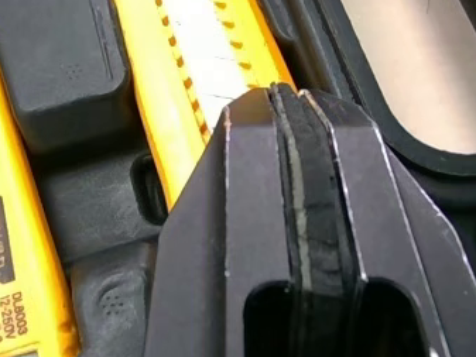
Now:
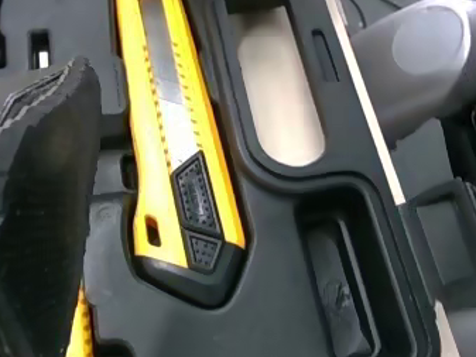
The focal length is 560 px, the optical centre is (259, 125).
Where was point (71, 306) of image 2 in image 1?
on the gripper
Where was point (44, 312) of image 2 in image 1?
on the gripper
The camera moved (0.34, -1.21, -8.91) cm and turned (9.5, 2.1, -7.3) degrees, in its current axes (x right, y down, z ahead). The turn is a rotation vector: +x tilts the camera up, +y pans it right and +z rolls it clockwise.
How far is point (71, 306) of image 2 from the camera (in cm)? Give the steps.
Same point in image 1: it moves with the camera, so can't triangulate
Depth ≈ 7.9 cm
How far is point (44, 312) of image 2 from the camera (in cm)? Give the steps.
Same point in image 1: it moves with the camera, so can't triangulate
Depth ≈ 6.8 cm
